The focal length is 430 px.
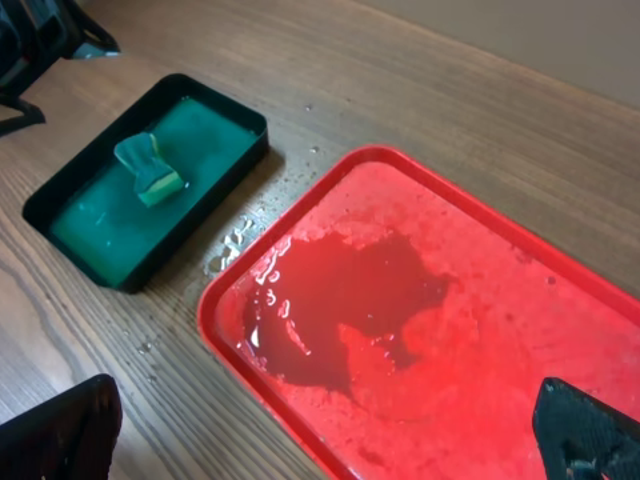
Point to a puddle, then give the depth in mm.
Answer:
[344,302], 442 mm

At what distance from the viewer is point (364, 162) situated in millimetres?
516

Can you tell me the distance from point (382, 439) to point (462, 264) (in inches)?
7.38

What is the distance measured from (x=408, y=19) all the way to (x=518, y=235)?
0.38m

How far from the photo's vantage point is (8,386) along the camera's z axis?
453 mm

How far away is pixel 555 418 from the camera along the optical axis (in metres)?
0.09

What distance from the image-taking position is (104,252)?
507 millimetres

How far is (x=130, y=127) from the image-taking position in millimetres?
570

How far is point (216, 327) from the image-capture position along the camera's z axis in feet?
1.47

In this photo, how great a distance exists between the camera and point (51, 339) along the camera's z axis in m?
0.47

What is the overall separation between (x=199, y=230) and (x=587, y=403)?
1.553ft

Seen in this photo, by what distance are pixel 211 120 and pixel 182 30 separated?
219 millimetres

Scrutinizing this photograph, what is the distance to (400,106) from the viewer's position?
21.93 inches

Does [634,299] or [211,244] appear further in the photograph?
[211,244]

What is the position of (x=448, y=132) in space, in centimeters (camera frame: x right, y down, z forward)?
(15.8, -13.2, 52.8)

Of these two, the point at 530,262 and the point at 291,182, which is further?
the point at 291,182

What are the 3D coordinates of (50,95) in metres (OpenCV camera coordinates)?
(-0.409, -0.219, 0.656)

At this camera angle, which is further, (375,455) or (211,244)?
(211,244)
